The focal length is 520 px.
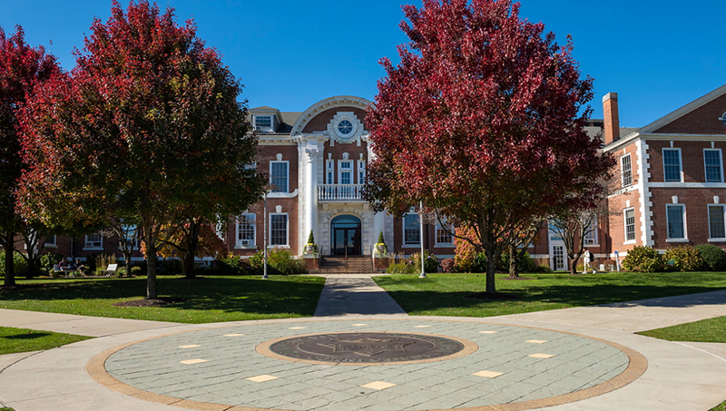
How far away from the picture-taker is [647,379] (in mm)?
5918

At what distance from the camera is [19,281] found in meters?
25.3

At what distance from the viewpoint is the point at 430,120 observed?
15.7 m

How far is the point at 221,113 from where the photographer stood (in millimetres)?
15812

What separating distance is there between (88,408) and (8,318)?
32.4 ft

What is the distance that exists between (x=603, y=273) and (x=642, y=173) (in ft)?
25.7

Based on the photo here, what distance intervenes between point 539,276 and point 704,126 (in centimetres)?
1658

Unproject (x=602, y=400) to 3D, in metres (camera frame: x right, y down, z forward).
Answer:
(2.34, 1.91, 5.06)

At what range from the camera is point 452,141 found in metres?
14.7

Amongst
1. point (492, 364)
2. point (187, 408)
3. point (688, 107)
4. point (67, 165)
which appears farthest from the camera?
point (688, 107)

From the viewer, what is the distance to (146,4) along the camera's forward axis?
1636cm

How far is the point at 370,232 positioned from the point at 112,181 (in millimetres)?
22752

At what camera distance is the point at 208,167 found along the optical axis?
50.8 feet

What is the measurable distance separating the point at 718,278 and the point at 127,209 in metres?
25.1

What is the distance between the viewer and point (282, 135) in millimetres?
36844

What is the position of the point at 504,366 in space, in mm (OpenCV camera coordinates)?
(1826, 2079, 6688)

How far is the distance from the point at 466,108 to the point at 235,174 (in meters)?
8.01

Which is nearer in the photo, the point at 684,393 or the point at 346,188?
the point at 684,393

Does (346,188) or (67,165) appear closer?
(67,165)

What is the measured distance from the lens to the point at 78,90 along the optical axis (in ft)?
48.0

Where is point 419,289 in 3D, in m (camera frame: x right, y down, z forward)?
(2.21, 3.28, 20.11)

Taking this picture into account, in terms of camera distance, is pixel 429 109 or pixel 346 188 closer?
pixel 429 109

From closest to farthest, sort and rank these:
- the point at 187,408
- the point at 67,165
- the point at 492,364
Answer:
the point at 187,408 → the point at 492,364 → the point at 67,165
